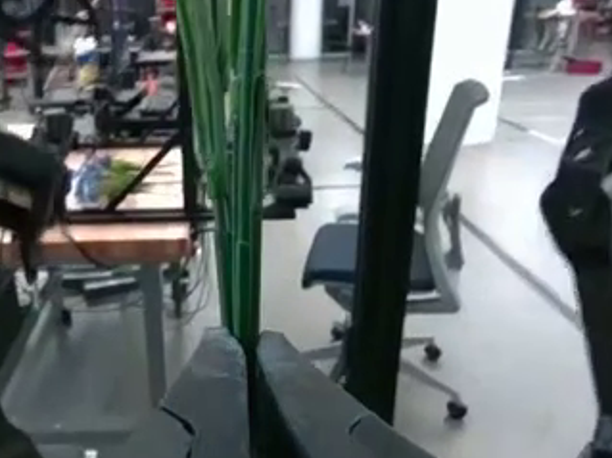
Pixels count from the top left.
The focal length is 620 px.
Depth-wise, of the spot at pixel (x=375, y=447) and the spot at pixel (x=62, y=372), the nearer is the spot at pixel (x=375, y=447).
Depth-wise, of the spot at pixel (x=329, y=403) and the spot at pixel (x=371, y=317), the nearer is the spot at pixel (x=329, y=403).
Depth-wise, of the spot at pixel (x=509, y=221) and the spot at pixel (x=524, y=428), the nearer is the spot at pixel (x=524, y=428).
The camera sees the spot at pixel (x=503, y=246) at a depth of 4.0 m.
